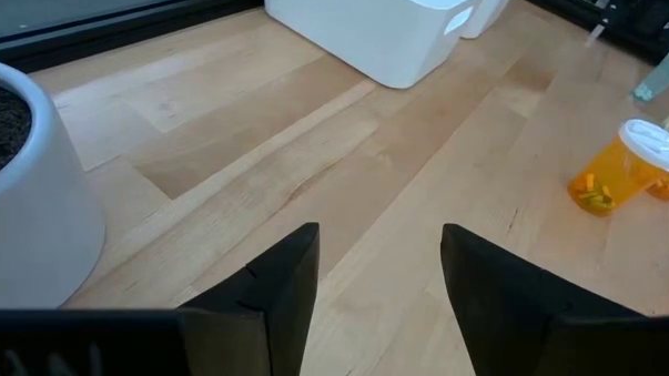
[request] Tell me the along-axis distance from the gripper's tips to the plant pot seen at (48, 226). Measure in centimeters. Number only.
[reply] 1.9
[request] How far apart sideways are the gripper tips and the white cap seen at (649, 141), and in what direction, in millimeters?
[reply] right 194
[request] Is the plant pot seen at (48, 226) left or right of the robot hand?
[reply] left
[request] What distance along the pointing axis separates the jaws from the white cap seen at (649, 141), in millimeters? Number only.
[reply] 140
